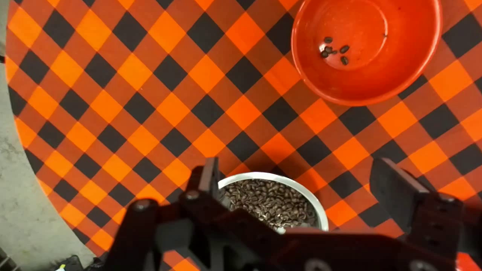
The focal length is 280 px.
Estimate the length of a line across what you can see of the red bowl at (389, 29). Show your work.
Real size ~ 15.7 cm
Edges: (292, 52), (433, 52)
Size in pixels = 433 - 292 = 141 px
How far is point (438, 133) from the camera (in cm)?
40.2
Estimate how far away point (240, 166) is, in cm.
46.7
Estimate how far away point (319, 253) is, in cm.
8.2
